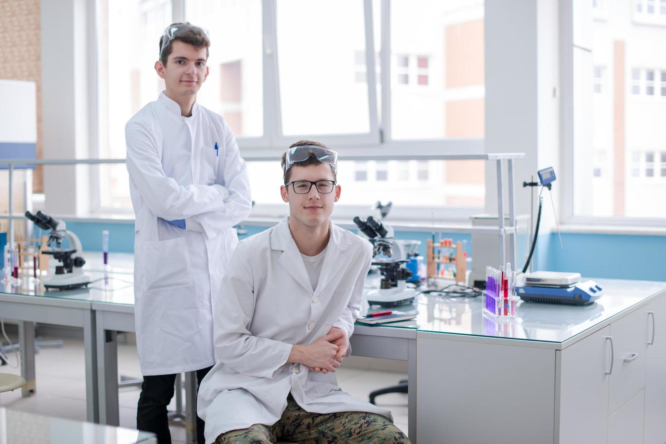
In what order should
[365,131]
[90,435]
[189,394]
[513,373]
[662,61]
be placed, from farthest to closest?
[365,131] > [662,61] > [189,394] > [513,373] > [90,435]

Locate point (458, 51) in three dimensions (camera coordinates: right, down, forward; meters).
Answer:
(0.77, -1.05, 4.27)

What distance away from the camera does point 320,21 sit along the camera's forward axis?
15.5 feet

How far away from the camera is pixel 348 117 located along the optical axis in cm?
471

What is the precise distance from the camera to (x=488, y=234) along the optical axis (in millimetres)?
2846

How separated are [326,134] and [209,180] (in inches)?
93.8

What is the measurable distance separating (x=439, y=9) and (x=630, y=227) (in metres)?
1.73

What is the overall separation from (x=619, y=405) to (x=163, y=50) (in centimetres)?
192

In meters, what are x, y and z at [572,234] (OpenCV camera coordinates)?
(1.33, 0.07, 3.85)

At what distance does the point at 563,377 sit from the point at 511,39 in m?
2.43

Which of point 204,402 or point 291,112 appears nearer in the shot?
point 204,402

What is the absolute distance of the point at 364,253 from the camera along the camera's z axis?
2.11 meters

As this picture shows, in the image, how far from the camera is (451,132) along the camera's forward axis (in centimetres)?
435

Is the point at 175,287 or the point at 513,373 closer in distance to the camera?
the point at 513,373

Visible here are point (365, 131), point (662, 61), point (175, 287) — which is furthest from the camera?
point (365, 131)

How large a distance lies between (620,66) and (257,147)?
7.95 feet

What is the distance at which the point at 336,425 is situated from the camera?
1.92 metres

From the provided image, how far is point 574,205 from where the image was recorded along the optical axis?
4035 millimetres

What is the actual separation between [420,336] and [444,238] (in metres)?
2.05

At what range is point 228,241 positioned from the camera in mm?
2439

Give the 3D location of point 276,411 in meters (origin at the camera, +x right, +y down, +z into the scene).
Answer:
(-0.16, 0.52, 1.90)

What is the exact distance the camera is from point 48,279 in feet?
9.48
